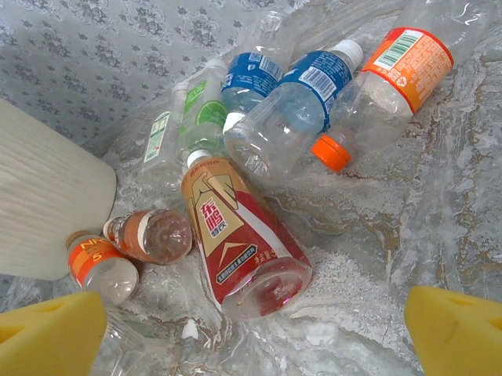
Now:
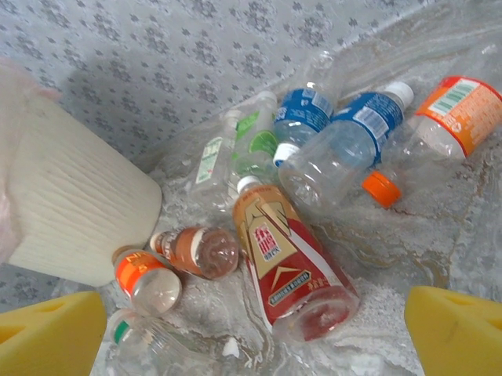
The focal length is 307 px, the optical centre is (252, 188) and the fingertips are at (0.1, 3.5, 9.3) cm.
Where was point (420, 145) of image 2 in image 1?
[367, 103]
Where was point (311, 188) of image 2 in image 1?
[258, 157]
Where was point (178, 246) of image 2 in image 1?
[126, 233]
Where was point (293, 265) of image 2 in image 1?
[240, 239]
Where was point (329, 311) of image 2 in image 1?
[281, 283]
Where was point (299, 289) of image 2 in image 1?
[246, 264]
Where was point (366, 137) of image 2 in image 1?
[313, 99]
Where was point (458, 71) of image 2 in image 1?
[403, 22]
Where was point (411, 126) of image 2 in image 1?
[358, 84]
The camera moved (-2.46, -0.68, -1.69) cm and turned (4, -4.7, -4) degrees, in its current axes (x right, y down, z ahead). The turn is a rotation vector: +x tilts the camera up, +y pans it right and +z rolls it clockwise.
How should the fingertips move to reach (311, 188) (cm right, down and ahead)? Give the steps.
Match in image 1: (258, 157)
Lens distortion: small
With the camera's turn undone = (258, 157) rotated by (-4, 4.7, 4) degrees = (285, 180)
Parallax in x = 285 - 311 = -26 px
Pixels from centre = 285 - 252 = 33 px
Depth = (focal length * move right - pixels from centre * move ahead) / parallax = (307 * (-2.46) - 33 * (-1.69)) / (-26) = (-755.22 - (-55.77)) / (-26) = -699.45 / (-26) = 26.9 cm
Right of the camera = (x - centre x) * depth / focal length = (311 - 252) * 26.9 / 307 = 5.2 cm
Down from the camera = (y - centre y) * depth / focal length = (188 - 188) * 26.9 / 307 = 0.0 cm
From the fingertips = (right, down, depth) - fingertips = (5.2, 0.0, 26.9) - (0.1, 3.5, 9.3) = (5.1, -3.5, 17.6) cm
Would closing now pinch that exact spot? no
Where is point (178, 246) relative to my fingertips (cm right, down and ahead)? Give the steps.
Match in image 1: (126, 233)
Lens distortion: small
With the camera's turn undone = (126, 233) rotated by (-4, 4.7, 4) degrees = (150, 246)
Parallax in x = 150 - 178 = -28 px
Pixels from centre = 150 - 252 = -102 px
Depth = (focal length * move right - pixels from centre * move ahead) / parallax = (307 * (-2.46) - (-102) * (-1.69)) / (-28) = (-755.22 - 172.38) / (-28) = -927.6 / (-28) = 33.1 cm
Right of the camera = (x - centre x) * depth / focal length = (178 - 252) * 33.1 / 307 = -8.0 cm
Down from the camera = (y - centre y) * depth / focal length = (246 - 188) * 33.1 / 307 = 6.3 cm
From the fingertips = (right, down, depth) - fingertips = (-8.0, 6.3, 33.1) - (0.1, 3.5, 9.3) = (-8.1, 2.8, 23.8) cm
Would closing now pinch that exact spot? no
